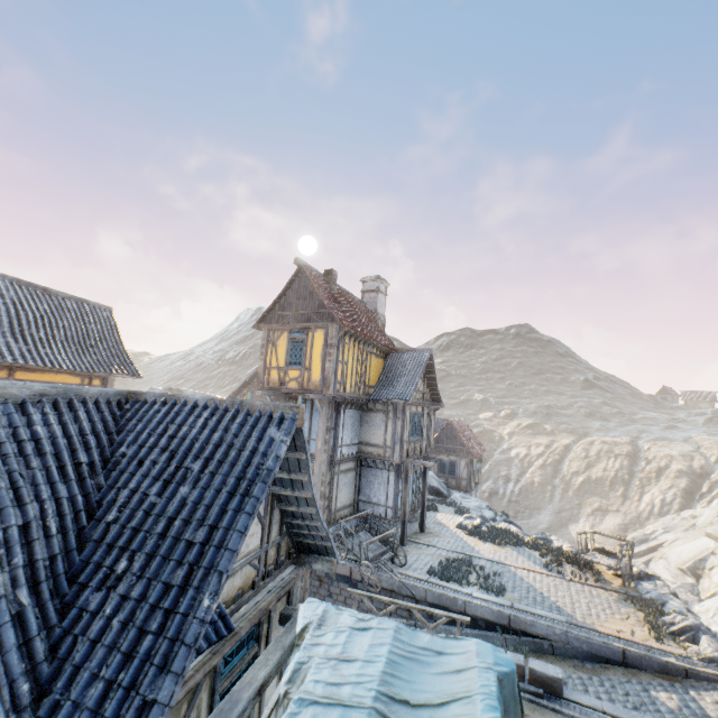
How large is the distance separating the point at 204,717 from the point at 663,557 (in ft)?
156

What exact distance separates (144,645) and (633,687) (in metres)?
13.3

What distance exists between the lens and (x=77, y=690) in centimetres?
302

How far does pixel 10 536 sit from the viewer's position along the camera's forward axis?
11.6 feet

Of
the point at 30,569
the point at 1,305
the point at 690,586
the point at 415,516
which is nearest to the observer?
the point at 30,569

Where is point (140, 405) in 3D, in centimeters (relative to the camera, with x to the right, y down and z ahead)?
(-344, 73, 566)

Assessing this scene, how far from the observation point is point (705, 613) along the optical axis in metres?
26.5

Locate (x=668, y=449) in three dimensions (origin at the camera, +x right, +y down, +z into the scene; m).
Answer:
(48.80, 14.26, 56.69)

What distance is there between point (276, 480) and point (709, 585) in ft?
139

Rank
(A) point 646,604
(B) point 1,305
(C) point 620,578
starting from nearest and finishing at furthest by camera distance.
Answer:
(B) point 1,305, (A) point 646,604, (C) point 620,578

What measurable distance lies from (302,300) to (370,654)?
45.3 ft

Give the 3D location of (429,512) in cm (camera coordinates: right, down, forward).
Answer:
(466, 1018, 2388)

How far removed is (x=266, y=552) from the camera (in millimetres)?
6012

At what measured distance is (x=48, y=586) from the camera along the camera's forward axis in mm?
3627

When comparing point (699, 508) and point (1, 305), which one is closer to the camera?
point (1, 305)

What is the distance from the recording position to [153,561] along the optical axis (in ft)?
12.6

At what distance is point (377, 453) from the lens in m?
18.2

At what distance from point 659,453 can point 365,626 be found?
226ft

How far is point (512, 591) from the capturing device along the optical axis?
13.8 metres

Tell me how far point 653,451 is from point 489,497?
28.0 metres

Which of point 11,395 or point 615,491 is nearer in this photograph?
point 11,395

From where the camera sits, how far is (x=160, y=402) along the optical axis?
5.61 meters
